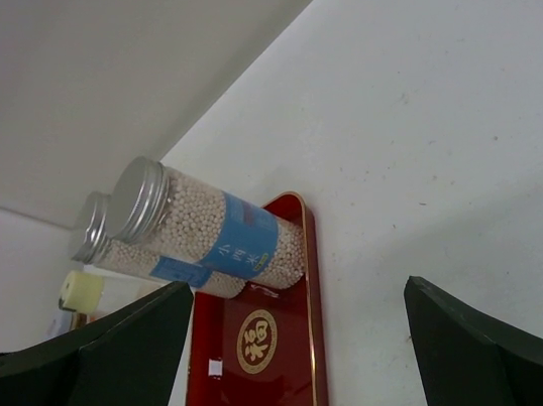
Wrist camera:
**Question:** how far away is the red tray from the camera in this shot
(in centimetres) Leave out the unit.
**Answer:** 32.7

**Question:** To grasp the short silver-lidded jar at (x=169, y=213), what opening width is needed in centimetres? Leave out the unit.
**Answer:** 5.5

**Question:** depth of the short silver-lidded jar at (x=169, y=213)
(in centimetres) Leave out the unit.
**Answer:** 25.2

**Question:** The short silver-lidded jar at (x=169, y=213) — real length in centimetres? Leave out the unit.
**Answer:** 14.9

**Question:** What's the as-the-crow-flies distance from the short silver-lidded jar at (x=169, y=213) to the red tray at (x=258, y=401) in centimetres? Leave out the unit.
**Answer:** 17.6

